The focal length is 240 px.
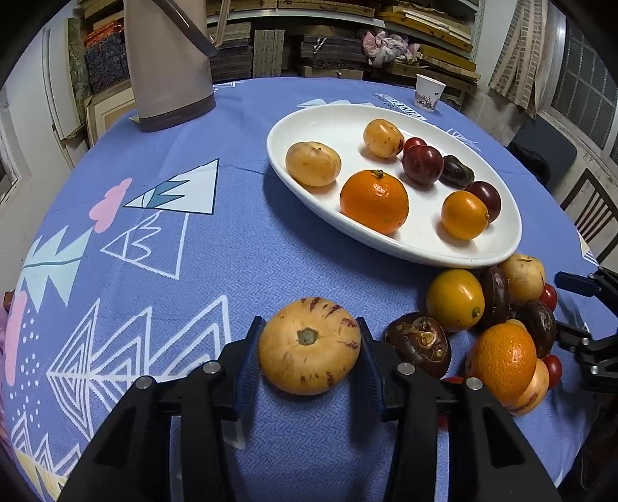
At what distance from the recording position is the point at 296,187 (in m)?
0.14

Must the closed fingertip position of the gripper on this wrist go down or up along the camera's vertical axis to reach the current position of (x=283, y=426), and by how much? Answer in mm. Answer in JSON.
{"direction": "down", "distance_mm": 45}

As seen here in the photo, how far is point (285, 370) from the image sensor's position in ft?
0.29

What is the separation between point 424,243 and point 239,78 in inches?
54.21

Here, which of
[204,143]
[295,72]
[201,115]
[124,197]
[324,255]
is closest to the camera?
[324,255]

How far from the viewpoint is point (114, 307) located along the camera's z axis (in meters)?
0.12

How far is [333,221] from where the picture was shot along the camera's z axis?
0.434ft

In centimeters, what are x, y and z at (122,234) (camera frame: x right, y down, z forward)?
(-16.4, -2.5, 16.0)

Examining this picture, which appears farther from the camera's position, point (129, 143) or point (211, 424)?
point (129, 143)

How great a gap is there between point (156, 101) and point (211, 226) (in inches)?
12.27

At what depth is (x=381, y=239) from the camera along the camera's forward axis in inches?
4.74

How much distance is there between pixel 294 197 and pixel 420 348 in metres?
0.15

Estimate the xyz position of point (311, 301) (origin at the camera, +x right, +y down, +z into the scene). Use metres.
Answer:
(0.001, 0.018, 0.107)

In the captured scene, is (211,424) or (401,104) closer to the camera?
(211,424)

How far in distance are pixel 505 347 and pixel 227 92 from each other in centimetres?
58.5

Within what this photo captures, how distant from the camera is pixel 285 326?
99 mm

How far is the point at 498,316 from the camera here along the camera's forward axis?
0.11 metres

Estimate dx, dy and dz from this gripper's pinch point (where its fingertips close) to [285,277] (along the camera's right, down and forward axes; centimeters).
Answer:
(-1.5, -2.6, 1.6)

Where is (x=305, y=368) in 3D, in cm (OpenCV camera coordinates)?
(-0.2, 4.2, 8.8)

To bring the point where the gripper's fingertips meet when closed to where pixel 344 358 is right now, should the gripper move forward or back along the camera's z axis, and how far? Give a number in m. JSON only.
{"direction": "back", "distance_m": 0.039}

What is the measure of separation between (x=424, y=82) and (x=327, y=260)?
514 mm

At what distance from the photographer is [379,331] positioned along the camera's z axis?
5.05 inches

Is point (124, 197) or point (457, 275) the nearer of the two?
point (457, 275)

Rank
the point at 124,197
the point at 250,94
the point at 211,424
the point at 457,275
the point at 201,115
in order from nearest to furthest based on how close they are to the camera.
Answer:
the point at 211,424 < the point at 457,275 < the point at 124,197 < the point at 201,115 < the point at 250,94

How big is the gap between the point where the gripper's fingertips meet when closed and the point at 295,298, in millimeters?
18

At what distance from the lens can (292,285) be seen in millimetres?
143

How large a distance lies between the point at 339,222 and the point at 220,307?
0.08 m
